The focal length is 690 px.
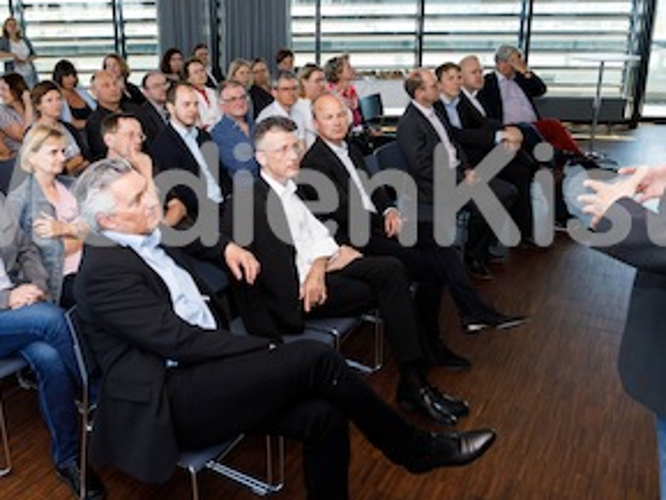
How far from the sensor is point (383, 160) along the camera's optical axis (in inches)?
183

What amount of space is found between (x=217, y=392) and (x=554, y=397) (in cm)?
204

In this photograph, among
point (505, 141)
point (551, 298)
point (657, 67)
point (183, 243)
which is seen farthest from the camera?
point (657, 67)

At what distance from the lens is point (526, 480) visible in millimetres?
3001

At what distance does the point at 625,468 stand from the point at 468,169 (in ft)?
8.97

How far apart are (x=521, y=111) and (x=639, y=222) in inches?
219

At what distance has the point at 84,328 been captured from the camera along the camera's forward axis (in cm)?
230

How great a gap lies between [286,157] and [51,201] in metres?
1.15

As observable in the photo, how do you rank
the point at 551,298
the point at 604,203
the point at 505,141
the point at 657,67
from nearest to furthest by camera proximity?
the point at 604,203, the point at 551,298, the point at 505,141, the point at 657,67

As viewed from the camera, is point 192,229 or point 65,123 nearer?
point 192,229

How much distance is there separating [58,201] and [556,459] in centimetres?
254

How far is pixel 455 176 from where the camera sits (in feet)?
15.7

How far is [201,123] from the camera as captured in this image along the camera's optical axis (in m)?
5.47

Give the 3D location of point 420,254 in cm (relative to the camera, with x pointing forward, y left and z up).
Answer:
(378, -46, -2)

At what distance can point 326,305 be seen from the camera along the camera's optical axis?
10.2 ft

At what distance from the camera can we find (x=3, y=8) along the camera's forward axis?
10460 mm

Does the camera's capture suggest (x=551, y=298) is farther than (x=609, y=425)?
Yes

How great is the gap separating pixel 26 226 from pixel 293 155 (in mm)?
1319

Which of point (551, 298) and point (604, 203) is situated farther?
point (551, 298)

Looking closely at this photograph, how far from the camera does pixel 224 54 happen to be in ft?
35.5

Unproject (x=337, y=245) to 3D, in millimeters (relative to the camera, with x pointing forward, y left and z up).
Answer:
(3470, -14, 29)

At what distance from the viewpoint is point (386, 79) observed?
10.1 m

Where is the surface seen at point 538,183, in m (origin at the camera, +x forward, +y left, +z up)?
(5.90, -1.69, 0.57)
